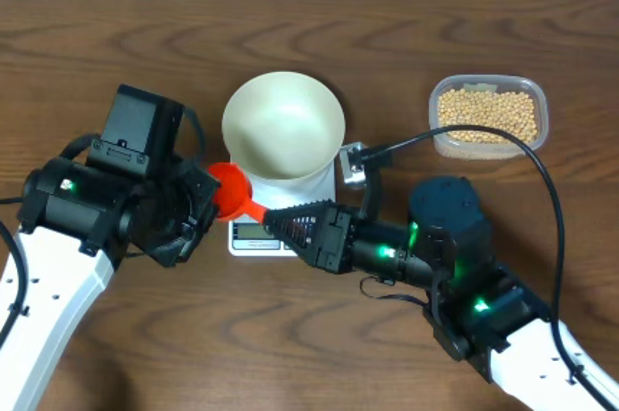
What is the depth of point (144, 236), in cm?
52.5
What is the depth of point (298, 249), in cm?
66.2
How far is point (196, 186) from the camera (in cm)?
63.3
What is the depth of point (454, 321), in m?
0.57
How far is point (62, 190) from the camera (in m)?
0.47
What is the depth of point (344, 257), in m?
0.63
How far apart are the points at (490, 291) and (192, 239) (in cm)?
27.8
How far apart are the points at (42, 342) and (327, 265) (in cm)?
29.0
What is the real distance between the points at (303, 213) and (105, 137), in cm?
22.7
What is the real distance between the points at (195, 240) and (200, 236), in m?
0.009
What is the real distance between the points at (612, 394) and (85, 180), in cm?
41.6
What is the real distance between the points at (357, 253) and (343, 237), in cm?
2.9
